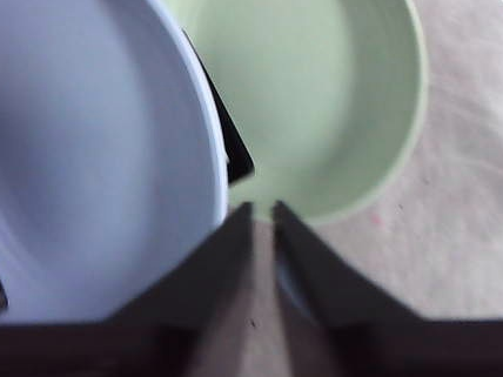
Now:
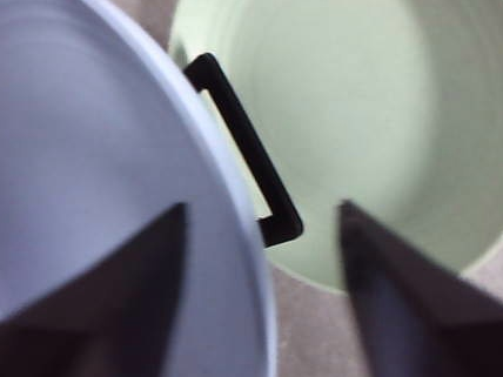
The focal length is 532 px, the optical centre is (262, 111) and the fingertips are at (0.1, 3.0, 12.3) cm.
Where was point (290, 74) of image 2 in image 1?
[245, 49]
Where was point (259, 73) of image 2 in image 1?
[219, 49]
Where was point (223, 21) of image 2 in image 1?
[190, 5]
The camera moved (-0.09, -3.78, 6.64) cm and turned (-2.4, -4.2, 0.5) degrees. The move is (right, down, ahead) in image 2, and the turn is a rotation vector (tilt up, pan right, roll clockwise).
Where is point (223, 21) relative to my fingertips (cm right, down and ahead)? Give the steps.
Same point in image 1: (190, 5)
Lens distortion: small
Without the rotation = (190, 5) rotated by (2.4, 4.2, -0.5) degrees = (228, -17)
Shift in y = -17 - 21 = -38 px
Pixels from centre = -17 - 111 = -128 px
Depth = (focal length · move down - pixels from centre · move ahead) / shift = (532 · (-3.78) - (-128) · 6.64) / (-38) = (-2010.96 - (-849.92)) / (-38) = -1161.04 / (-38) = 30.6 cm
Right of the camera = (x - centre x) · depth / focal length = (223 - 262) · 30.6 / 532 = -2.2 cm
Down from the camera = (y - centre y) · depth / focal length = (21 - 111) · 30.6 / 532 = -5.2 cm
From the fingertips = (right, down, depth) - fingertips = (-2.2, -5.2, 30.6) - (0.1, 3.0, 12.3) = (-2.3, -8.2, 18.3) cm
Between the fingers? no
